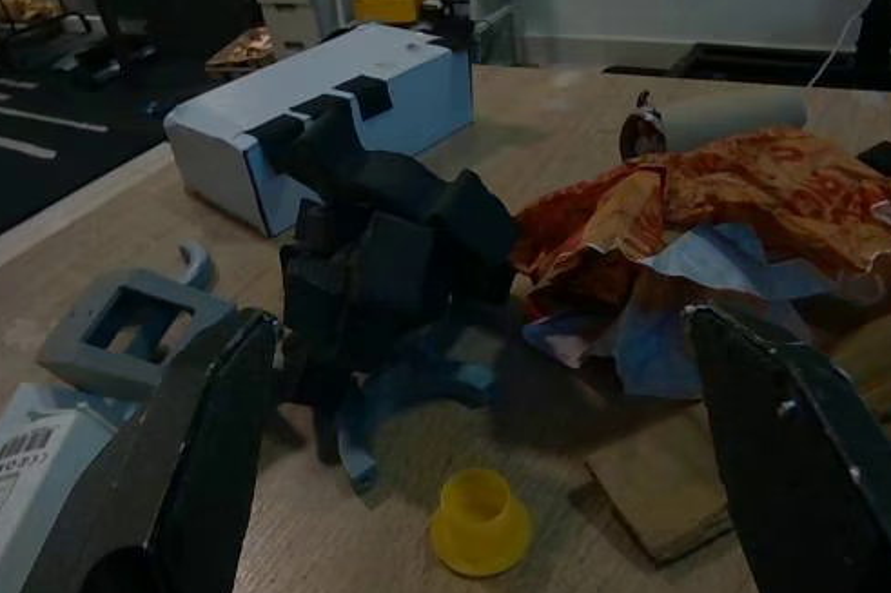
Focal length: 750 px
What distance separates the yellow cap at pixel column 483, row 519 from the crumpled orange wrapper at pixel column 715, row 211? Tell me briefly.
approx 127 mm
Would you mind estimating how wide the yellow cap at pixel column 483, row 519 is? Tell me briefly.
About 32 mm.
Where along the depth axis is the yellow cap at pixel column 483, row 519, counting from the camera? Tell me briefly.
It's roughly 232 mm from the lens.
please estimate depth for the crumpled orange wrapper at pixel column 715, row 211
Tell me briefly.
Close to 251 mm.
